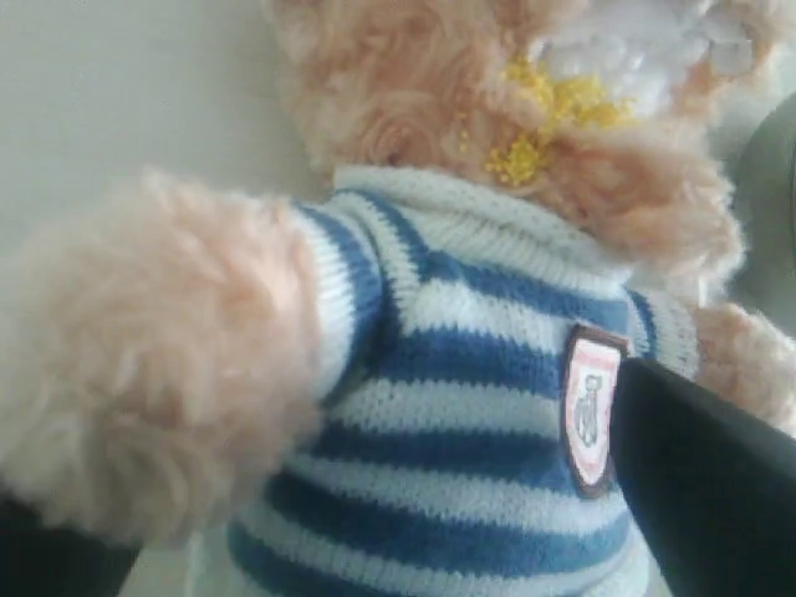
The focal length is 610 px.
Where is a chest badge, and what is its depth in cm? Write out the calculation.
Position in the image: (592, 403)
Edge pixels: (579, 487), (600, 329)
Span in pixels = sqrt((600 - 579)^2 + (487 - 329)^2) = 159 px
Physical span: about 3.4 cm
Depth = focal length * physical span / span in pixels = 610 * 3.4 / 159 = 13.0 cm
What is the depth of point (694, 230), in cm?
12.8
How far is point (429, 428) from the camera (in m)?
0.109
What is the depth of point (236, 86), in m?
0.193
